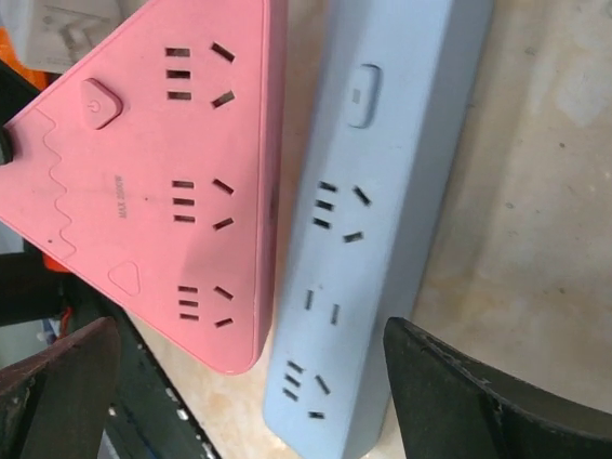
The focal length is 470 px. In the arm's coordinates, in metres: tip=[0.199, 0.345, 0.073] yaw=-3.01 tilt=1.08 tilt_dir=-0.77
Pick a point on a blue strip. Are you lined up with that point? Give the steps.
Blue strip: at (357, 238)
Going straight down, the gripper lands at: (314, 315)
Error right in the picture ≈ 0.020 m
Error up in the picture ≈ 0.029 m
Picture right, in the arm's axes = (cos(yaw), sin(yaw)) = (cos(-3.01), sin(-3.01)) = (-0.991, -0.131)
Picture up, in the arm's axes = (-sin(yaw), cos(yaw)) = (0.131, -0.991)
Move = error right × picture right + error up × picture up = 0.020 × (-0.991, -0.131) + 0.029 × (0.131, -0.991) = (-0.016, -0.031) m
Target = tip + move = (0.199, 0.345) + (-0.016, -0.031) = (0.183, 0.314) m
Distance to move = √((-0.016)² + (-0.031)²) = 0.035 m
Lined up (within 0.02 m)? 0.035 ≥ 0.02, so no
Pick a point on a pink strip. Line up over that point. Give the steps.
Pink strip: at (163, 184)
Going straight down, the gripper lands at: (314, 315)
Error right in the picture ≈ -0.029 m
Error up in the picture ≈ 0.046 m
Picture right, in the arm's axes = (cos(yaw), sin(yaw)) = (cos(-3.01), sin(-3.01)) = (-0.991, -0.131)
Picture up, in the arm's axes = (-sin(yaw), cos(yaw)) = (0.131, -0.991)
Move = error right × picture right + error up × picture up = -0.029 × (-0.991, -0.131) + 0.046 × (0.131, -0.991) = (0.035, -0.042) m
Target = tip + move = (0.199, 0.345) + (0.035, -0.042) = (0.234, 0.303) m
Distance to move = √(0.035² + (-0.042)²) = 0.055 m
Lined up before the move (within 0.02 m)? 0.055 ≥ 0.02, so no
